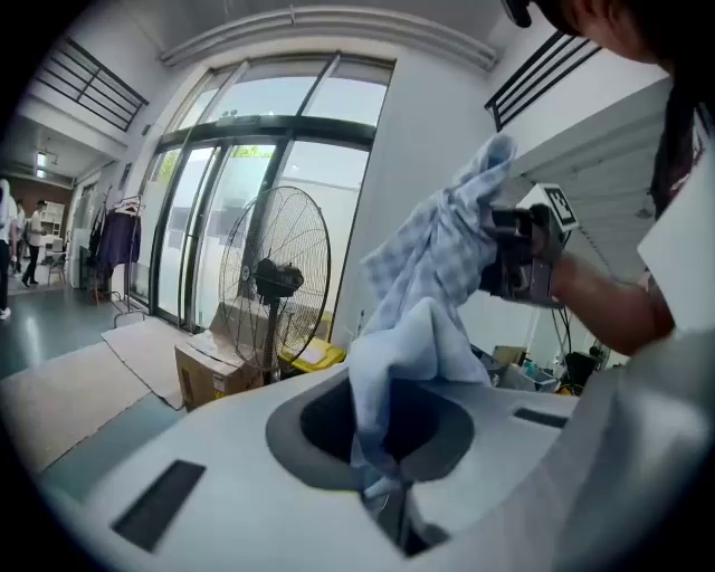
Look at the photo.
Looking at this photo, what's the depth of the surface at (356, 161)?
About 154.7 centimeters.
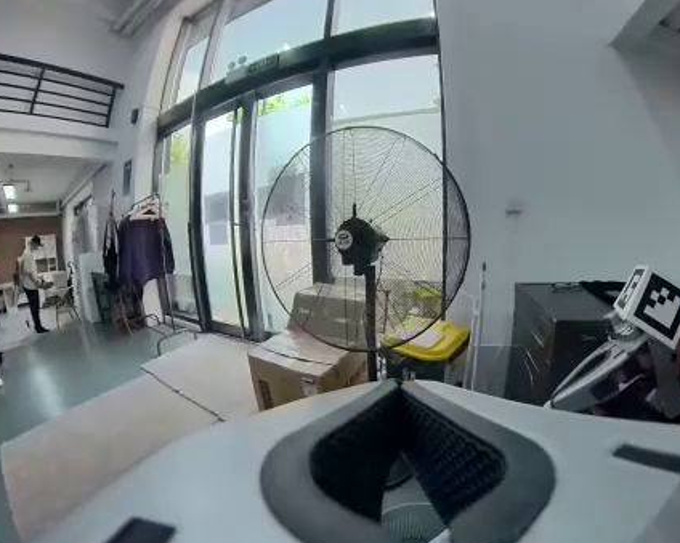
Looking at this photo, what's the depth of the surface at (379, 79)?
About 155.3 centimeters.
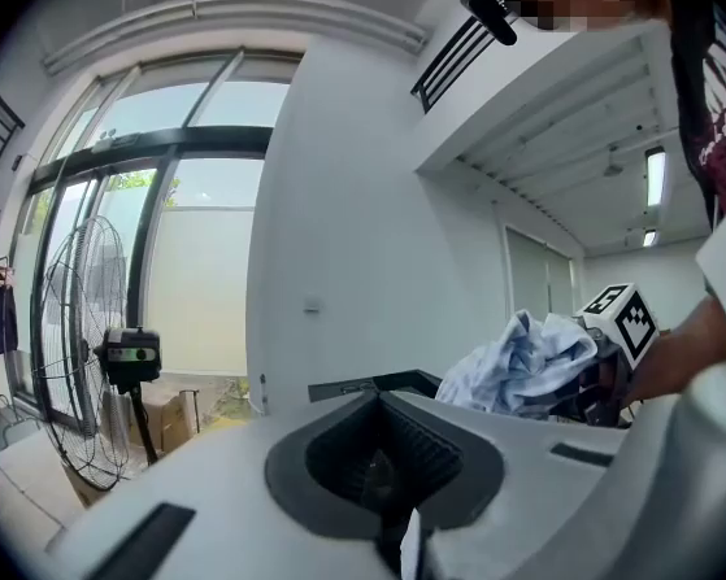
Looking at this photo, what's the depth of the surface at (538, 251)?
About 245.4 centimeters.
